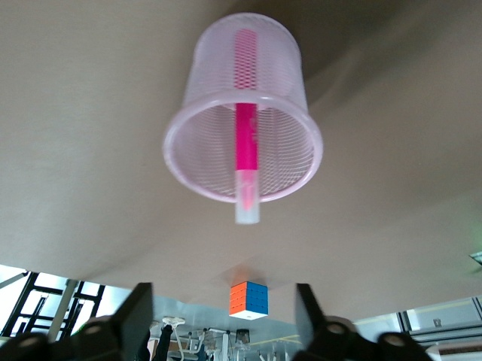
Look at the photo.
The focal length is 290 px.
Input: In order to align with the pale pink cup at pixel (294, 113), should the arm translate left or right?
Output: Right.
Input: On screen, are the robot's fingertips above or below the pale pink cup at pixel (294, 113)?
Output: Below.
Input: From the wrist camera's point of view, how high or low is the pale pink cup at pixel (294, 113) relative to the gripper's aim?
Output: Up: 9.7 cm.
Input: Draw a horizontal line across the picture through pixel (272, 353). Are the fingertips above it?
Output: Yes.
